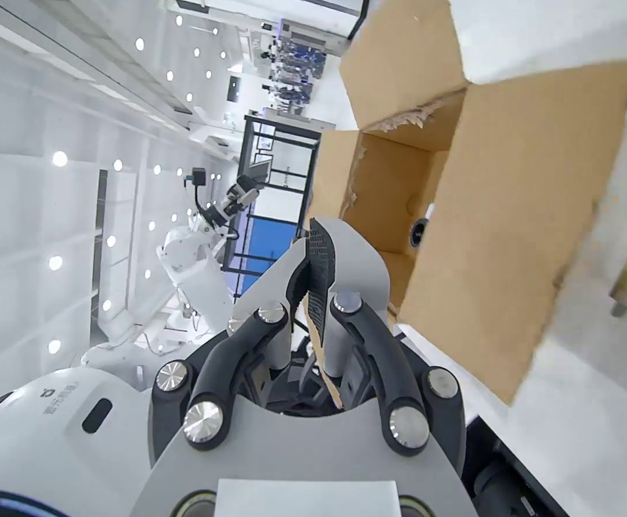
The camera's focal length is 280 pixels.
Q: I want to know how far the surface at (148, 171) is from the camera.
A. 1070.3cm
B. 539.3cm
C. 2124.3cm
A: B.
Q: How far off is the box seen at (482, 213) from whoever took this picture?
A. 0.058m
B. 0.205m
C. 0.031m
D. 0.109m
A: B.
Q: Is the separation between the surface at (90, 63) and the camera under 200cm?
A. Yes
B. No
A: B.
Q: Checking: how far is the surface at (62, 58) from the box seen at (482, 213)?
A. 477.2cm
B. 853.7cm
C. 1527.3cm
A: A.
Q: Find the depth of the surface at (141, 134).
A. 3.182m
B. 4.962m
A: B.
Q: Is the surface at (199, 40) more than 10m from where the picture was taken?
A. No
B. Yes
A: A.
